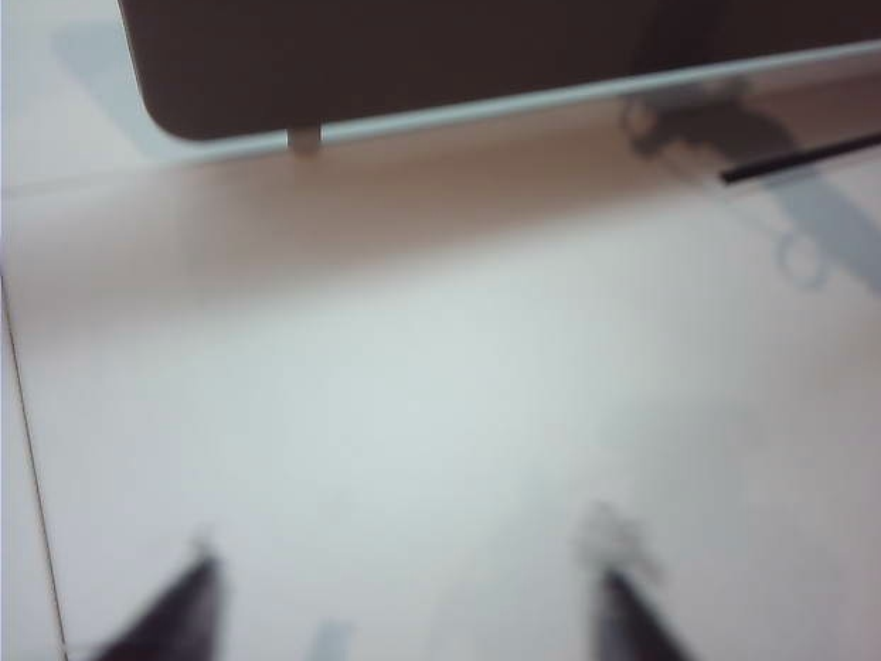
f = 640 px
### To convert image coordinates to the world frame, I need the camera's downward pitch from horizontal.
about 52 deg

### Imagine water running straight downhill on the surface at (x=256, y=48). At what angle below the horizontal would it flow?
about 88 deg

